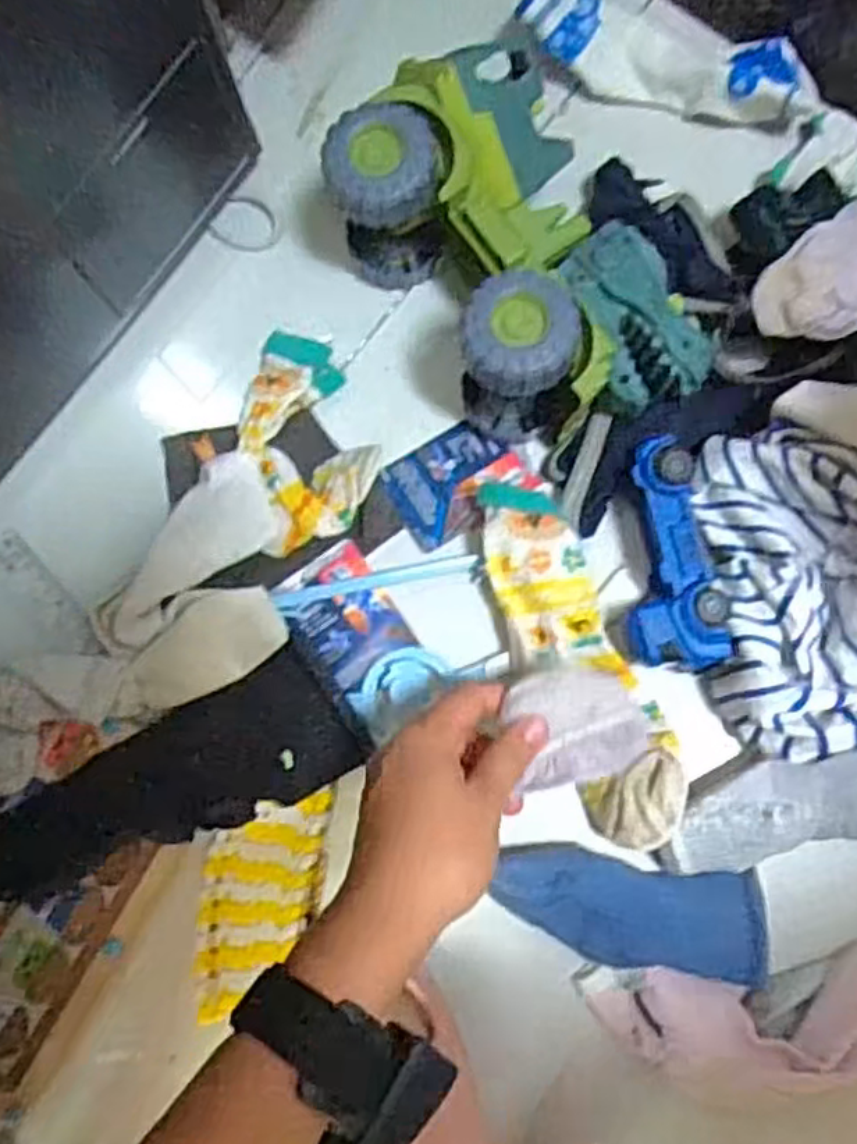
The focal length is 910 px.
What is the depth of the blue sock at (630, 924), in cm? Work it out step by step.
Edges: (490, 892), (766, 931)
Actual span ≈ 15.0 cm
Span in the image = sqrt((766 - 490)^2 + (931 - 892)^2) = 279 px
Distance from the camera = focal length * actual span / span in the image = 910 * 15.0 / 279 = 48.9 cm
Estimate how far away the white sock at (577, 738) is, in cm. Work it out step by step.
Edges: (502, 723), (631, 692)
Actual span ≈ 6.6 cm
Span in the image = sqrt((631 - 502)^2 + (723 - 692)^2) = 133 px
Distance from the camera = focal length * actual span / span in the image = 910 * 6.6 / 133 = 45.2 cm
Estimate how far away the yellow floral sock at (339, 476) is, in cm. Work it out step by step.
Edges: (276, 332), (330, 538)
Actual span ≈ 12.5 cm
Span in the image = sqrt((330 - 276)^2 + (538 - 332)^2) = 213 px
Distance from the camera = focal length * actual span / span in the image = 910 * 12.5 / 213 = 53.4 cm
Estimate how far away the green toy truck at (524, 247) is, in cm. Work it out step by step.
Edges: (404, 60), (633, 412)
Actual span ≈ 23.1 cm
Span in the image = sqrt((633 - 404)^2 + (412 - 60)^2) = 420 px
Distance from the camera = focal length * actual span / span in the image = 910 * 23.1 / 420 = 50.0 cm
